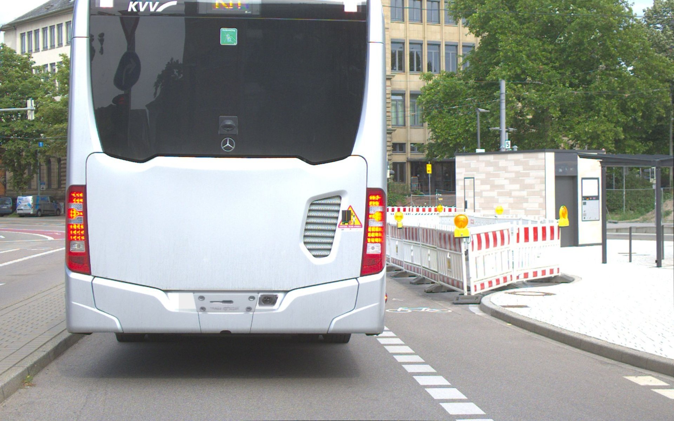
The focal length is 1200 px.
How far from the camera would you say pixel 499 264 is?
60.3 feet

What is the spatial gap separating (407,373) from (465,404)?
149 cm

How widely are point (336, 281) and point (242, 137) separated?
51.7 inches

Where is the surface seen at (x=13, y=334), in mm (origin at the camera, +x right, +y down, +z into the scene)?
(-3261, 1298, 12218)

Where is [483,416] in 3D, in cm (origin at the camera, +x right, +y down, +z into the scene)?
(103, 145, 832)

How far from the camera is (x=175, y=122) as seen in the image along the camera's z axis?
913cm

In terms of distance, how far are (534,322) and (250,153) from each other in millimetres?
6124

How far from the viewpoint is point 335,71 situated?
30.3ft

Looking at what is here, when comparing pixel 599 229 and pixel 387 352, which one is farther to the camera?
pixel 599 229

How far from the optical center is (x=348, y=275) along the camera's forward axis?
30.2ft

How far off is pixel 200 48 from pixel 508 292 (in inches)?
442

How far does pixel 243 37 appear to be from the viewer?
9.16m

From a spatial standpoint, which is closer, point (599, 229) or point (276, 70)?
point (276, 70)

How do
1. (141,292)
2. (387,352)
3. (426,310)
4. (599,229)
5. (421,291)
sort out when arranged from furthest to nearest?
(599,229) → (421,291) → (426,310) → (387,352) → (141,292)

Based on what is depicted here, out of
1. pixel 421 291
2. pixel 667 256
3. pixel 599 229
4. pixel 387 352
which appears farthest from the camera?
pixel 599 229

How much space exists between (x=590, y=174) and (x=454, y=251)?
17.7 metres

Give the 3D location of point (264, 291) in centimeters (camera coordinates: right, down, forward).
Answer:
(-53, 65, 916)

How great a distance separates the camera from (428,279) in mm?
21806

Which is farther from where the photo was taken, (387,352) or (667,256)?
(667,256)

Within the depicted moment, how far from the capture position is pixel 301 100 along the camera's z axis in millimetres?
9214

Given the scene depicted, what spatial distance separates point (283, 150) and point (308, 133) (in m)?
0.23

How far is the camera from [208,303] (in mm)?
9226

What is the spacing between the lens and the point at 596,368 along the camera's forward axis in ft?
35.7
